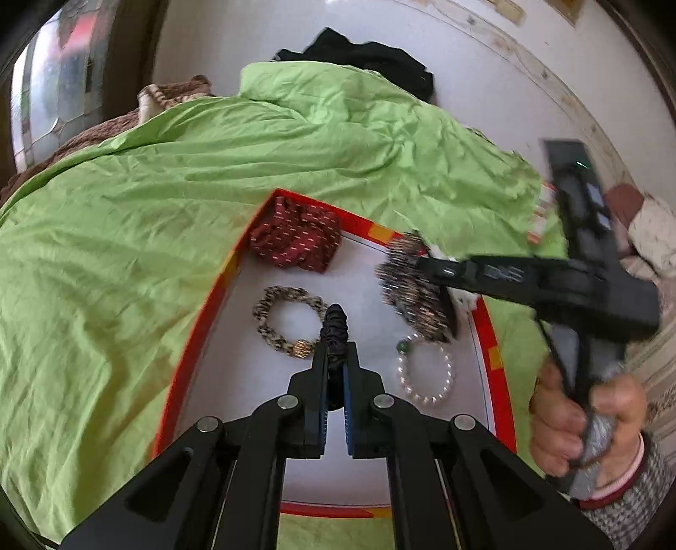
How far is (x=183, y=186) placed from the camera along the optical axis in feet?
0.738

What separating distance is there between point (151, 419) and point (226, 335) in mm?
78

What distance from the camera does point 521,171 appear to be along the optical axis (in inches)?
18.60

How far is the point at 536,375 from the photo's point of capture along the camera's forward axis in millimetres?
261

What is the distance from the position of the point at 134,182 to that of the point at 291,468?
11.36 inches

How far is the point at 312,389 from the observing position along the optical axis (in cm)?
8.9

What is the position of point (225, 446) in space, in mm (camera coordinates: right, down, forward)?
(-34, 50, 63)

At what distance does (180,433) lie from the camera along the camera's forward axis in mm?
106

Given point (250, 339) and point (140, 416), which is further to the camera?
point (250, 339)

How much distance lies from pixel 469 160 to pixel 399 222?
0.279 meters

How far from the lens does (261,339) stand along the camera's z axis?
17.0 cm

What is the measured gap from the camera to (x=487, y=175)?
18.30 inches

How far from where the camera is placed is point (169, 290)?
16.6 cm

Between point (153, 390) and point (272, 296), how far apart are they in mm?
109

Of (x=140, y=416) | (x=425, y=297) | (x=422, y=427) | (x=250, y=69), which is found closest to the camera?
(x=422, y=427)

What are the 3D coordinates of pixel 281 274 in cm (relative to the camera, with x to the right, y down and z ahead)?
(-4.5, -0.7, 21.4)

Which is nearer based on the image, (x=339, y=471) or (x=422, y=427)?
(x=422, y=427)

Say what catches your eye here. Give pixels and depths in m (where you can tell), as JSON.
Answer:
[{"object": "dark scrunchie", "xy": [334, 328], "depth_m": 0.132}, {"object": "pearl bracelet", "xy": [424, 372]}]
